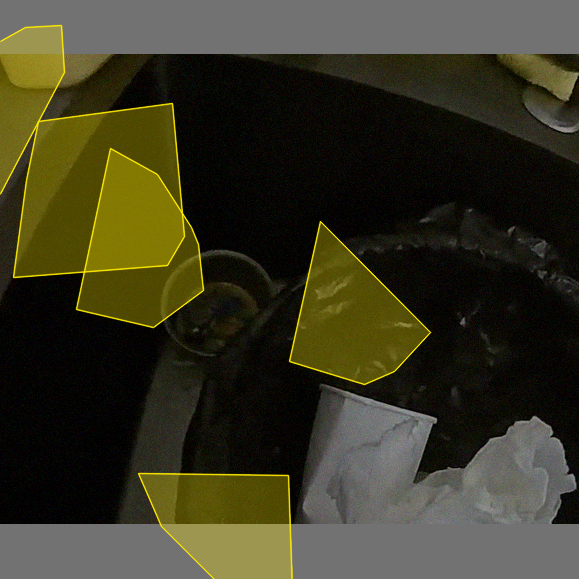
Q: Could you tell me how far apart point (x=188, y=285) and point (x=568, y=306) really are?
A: Just about 9.7 inches.
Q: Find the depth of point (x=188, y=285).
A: 14.4 inches from the camera.
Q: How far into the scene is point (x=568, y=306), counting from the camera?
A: Roughly 10.4 inches.
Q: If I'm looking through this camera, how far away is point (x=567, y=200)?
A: 10.0 inches, roughly.
